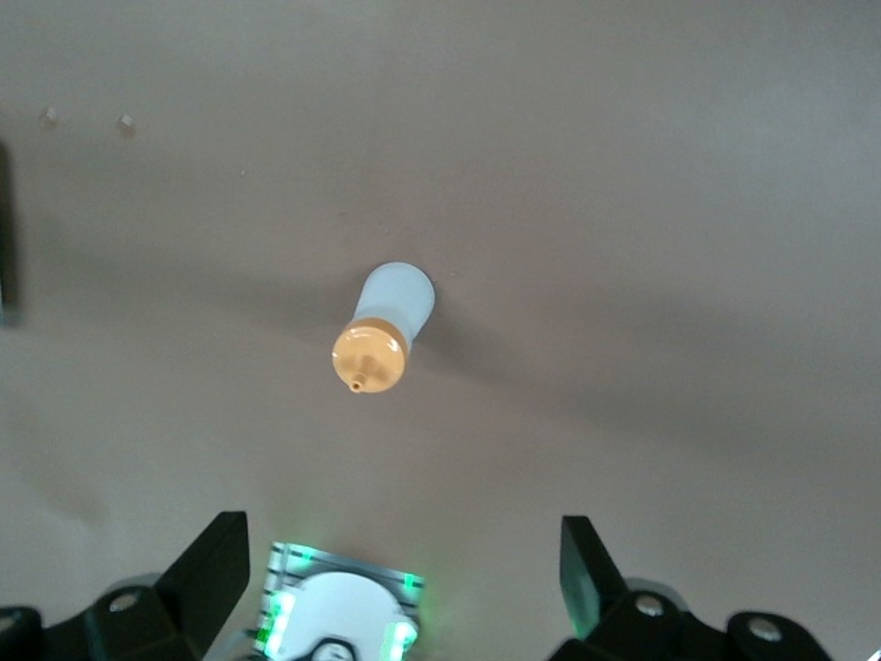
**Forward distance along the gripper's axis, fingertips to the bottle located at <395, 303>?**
285 mm

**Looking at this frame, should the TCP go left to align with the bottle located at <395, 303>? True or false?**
True

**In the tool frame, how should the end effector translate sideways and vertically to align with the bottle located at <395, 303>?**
Left by 26 mm; up by 51 mm

